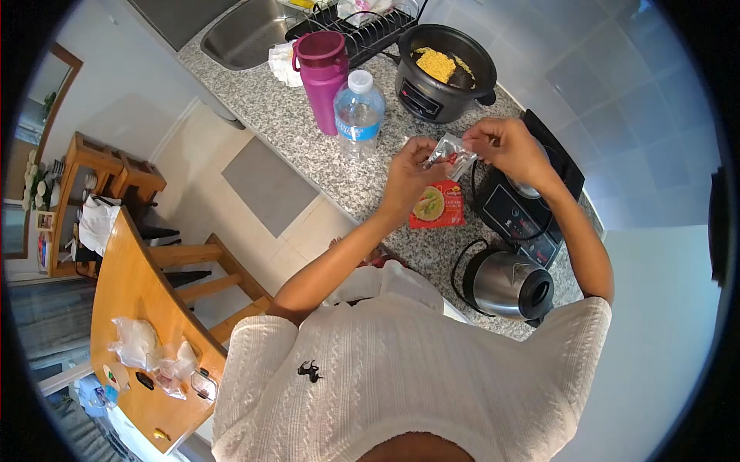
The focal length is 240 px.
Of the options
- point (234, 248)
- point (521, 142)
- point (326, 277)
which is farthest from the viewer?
point (234, 248)

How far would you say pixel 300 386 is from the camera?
17.6cm

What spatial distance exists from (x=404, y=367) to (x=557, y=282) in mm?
617

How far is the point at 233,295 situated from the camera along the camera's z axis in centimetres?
115.5

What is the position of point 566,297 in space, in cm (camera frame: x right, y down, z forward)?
(64.0, 22.4, 52.4)

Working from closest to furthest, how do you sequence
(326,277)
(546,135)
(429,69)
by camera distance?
1. (326,277)
2. (429,69)
3. (546,135)

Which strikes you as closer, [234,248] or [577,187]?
[577,187]

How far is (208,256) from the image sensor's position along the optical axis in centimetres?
106.1

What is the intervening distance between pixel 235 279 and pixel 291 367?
119.2 cm

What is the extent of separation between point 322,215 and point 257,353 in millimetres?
1090

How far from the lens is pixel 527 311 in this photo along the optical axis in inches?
12.86

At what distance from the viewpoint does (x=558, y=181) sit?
7.94 inches

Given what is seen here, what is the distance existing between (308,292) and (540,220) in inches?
21.32

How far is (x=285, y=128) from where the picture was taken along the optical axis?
50.1cm

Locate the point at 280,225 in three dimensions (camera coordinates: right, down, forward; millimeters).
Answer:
(-485, -8, 1289)

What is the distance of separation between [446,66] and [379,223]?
1.287 feet

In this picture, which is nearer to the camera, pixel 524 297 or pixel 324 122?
pixel 524 297

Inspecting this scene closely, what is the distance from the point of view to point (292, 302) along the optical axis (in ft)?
1.02

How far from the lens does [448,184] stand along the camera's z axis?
49.1 cm

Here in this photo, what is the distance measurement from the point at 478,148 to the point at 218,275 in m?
1.45

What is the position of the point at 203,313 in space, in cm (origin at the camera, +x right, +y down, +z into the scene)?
(-102.3, 54.4, 117.1)

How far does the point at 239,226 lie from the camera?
128.7cm

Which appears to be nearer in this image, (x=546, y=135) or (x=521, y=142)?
(x=521, y=142)
